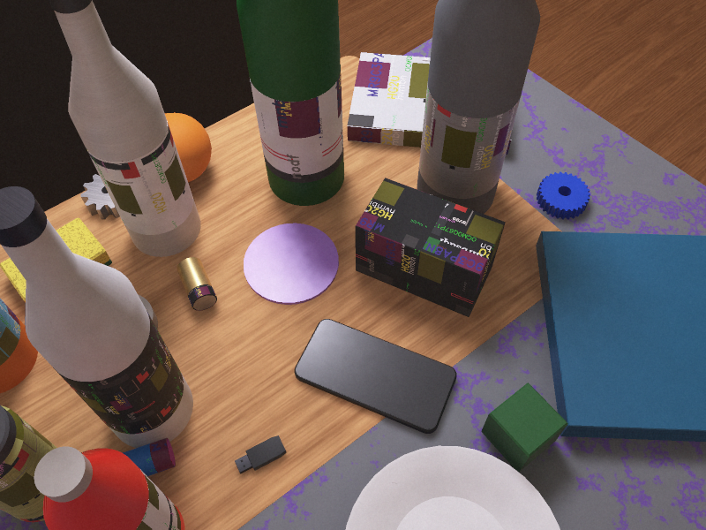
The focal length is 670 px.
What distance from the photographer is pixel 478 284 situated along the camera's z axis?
2.039 feet

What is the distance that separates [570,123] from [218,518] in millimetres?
597

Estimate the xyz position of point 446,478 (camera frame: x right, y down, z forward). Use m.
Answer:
(0.080, 0.183, 0.570)

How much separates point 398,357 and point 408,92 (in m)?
0.345

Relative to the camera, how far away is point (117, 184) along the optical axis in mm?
613

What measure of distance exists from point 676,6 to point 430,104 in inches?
79.70

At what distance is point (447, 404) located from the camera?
617mm

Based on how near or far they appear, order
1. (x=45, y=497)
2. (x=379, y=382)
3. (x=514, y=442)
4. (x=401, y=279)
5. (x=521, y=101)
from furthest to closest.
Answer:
(x=521, y=101)
(x=401, y=279)
(x=379, y=382)
(x=514, y=442)
(x=45, y=497)

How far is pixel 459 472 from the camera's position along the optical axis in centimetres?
57.0

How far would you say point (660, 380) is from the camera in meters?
0.597

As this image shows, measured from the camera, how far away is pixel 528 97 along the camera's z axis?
837 mm

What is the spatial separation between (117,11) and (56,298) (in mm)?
678

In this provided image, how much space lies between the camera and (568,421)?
1.892 feet

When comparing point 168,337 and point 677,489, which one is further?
point 168,337

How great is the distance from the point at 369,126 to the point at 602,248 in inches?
11.54

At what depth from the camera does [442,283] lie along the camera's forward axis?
0.640m

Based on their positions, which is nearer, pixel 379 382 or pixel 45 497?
pixel 45 497

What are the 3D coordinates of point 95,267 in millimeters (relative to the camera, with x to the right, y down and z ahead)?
(-170, 1, 440)

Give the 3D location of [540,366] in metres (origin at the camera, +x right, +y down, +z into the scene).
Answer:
(0.179, 0.097, 0.637)

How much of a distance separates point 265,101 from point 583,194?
0.360m

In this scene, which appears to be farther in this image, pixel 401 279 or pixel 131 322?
pixel 401 279

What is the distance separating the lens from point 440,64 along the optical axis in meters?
0.577

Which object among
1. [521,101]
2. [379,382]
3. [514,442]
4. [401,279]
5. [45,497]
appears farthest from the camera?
[521,101]
